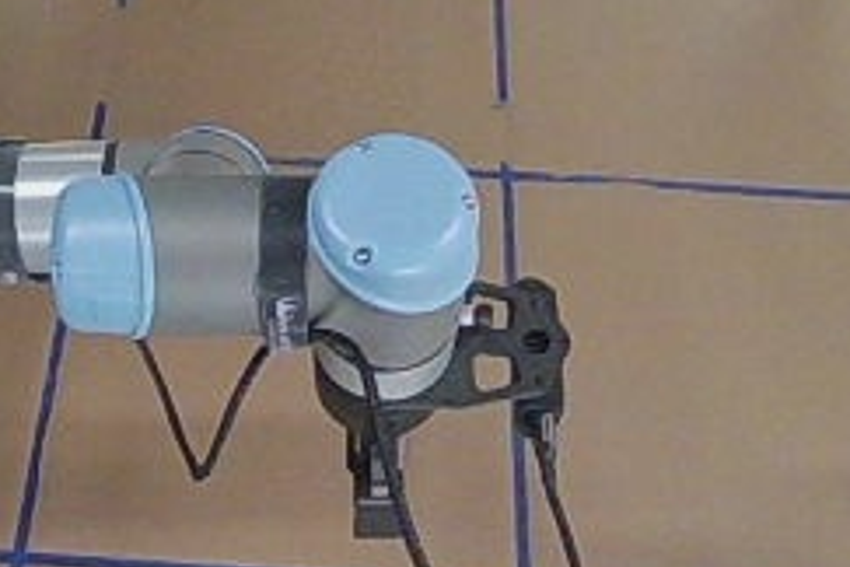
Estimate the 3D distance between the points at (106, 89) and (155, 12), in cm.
11.1
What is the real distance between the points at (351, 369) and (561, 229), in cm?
60.4
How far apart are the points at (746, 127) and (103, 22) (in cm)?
65.6
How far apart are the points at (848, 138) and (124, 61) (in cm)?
71.9
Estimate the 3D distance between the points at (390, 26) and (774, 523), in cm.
60.4
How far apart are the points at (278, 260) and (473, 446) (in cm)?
55.5
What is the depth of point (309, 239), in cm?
57.3
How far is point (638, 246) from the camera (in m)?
1.190
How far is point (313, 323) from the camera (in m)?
0.586
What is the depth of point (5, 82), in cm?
129.7
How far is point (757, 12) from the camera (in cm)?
135.6
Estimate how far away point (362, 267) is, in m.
0.554
